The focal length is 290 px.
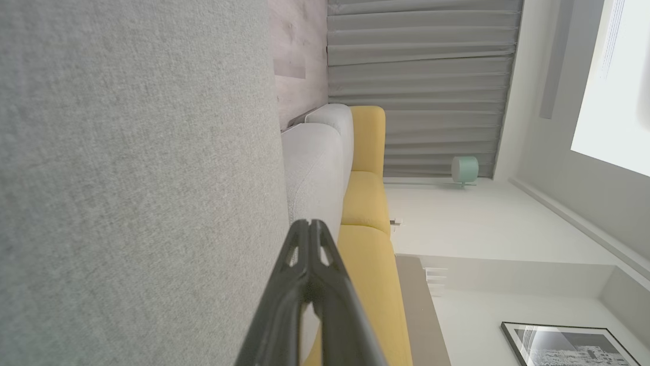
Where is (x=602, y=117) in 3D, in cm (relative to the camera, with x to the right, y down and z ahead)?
(216.7, -50.9, 232.6)

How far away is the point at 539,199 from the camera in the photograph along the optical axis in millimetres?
2851

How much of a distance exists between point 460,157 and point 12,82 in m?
3.453

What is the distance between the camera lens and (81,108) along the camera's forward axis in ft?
0.347

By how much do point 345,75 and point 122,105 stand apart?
11.319 feet

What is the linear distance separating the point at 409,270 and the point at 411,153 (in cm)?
201.0

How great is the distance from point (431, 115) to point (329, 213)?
277.2 centimetres

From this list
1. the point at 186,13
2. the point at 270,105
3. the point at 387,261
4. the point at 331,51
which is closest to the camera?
the point at 186,13

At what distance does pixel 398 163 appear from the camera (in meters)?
3.586

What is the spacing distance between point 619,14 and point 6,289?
3282mm

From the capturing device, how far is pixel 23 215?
0.085 meters

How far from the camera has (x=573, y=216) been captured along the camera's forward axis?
2431 millimetres

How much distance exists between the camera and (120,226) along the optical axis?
0.397ft

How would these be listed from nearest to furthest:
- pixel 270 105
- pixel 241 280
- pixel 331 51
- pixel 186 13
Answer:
1. pixel 186 13
2. pixel 241 280
3. pixel 270 105
4. pixel 331 51

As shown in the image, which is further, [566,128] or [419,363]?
[566,128]

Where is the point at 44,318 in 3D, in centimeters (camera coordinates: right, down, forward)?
(-10.0, 4.8, 8.9)

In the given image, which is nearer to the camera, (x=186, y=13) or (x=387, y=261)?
(x=186, y=13)

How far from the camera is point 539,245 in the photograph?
209.3cm

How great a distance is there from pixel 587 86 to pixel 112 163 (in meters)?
3.170

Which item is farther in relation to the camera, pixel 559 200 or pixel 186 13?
pixel 559 200

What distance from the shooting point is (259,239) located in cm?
27.8

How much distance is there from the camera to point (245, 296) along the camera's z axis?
241 mm

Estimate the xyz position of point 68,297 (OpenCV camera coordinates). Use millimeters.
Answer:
(-98, 43, 98)
